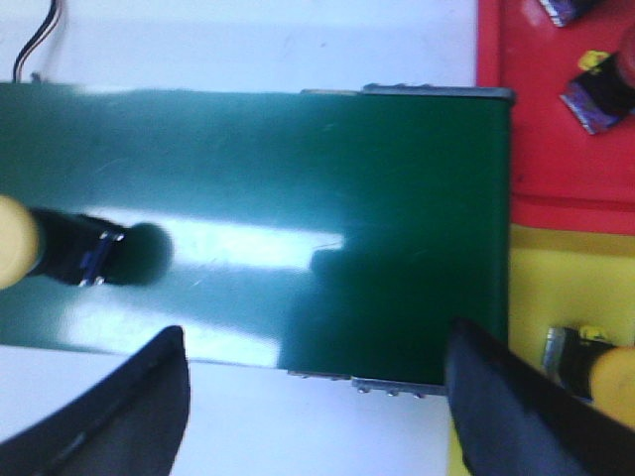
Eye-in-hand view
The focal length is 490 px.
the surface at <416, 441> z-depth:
30.9 cm
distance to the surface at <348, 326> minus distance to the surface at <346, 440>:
-6.3 cm
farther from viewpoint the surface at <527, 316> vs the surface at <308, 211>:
the surface at <527, 316>
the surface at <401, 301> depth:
24.8 cm
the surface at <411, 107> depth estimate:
25.5 cm
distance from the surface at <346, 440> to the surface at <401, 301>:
11.9 cm
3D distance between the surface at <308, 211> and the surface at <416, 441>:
16.7 cm
